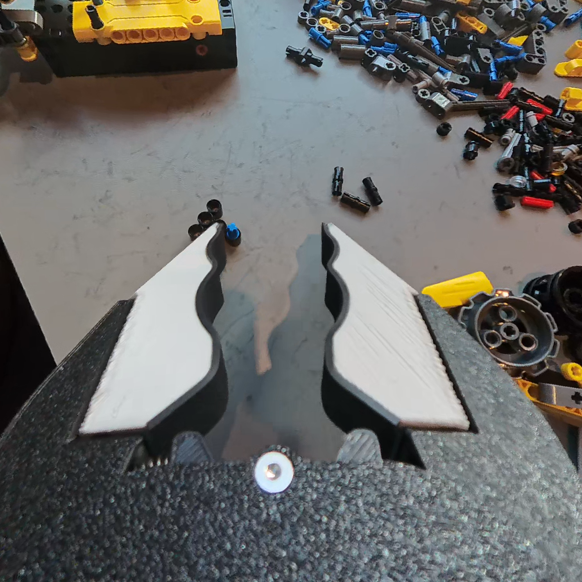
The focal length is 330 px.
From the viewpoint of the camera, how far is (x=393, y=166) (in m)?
0.19

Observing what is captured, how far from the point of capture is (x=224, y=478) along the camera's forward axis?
5.3 cm

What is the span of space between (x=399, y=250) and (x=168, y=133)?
142mm

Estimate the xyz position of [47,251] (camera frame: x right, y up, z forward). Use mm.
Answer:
(-117, 20, 153)

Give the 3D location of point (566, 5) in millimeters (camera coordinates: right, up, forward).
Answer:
(195, 203, 224)

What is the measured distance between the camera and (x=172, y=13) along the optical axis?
15.4cm

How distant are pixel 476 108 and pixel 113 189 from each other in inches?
8.65

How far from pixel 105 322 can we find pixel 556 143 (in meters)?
0.25

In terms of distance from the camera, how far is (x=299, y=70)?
7.69 inches

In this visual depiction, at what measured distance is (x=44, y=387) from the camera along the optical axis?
69 mm

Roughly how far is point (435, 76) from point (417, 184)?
7.4cm

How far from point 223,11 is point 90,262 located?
0.15m

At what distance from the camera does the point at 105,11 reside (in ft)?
0.49

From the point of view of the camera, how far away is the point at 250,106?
0.18 m

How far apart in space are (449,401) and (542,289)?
0.14 m

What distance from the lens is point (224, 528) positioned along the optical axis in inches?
1.91

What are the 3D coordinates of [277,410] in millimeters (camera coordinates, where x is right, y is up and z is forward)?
(-6, -51, 149)

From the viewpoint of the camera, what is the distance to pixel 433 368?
77 mm
